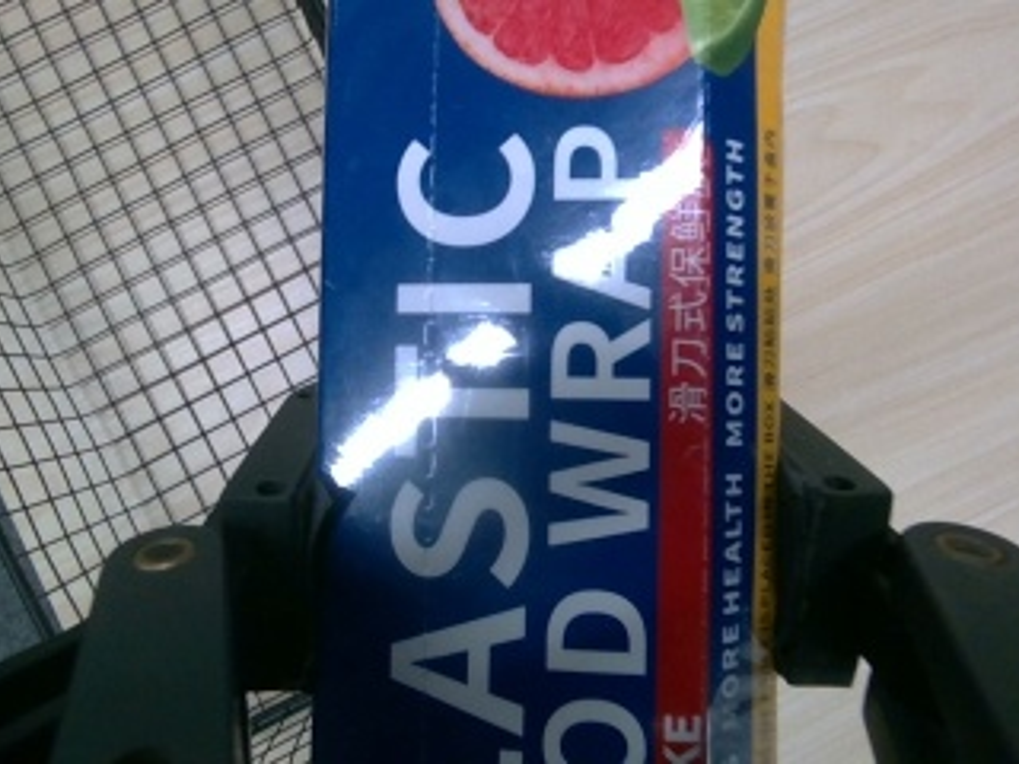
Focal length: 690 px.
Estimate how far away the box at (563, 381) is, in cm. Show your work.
Real size ≈ 4.9 cm
Edges: (324, 378), (776, 385)
Size in pixels = √((776 - 324)² + (385 - 378)²) = 452 px
Distance from the camera = focal length × real size / size in pixels = 690 × 4.9 / 452 = 7.5 cm
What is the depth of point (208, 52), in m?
0.26
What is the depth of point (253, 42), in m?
0.26
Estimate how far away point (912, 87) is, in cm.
27.2
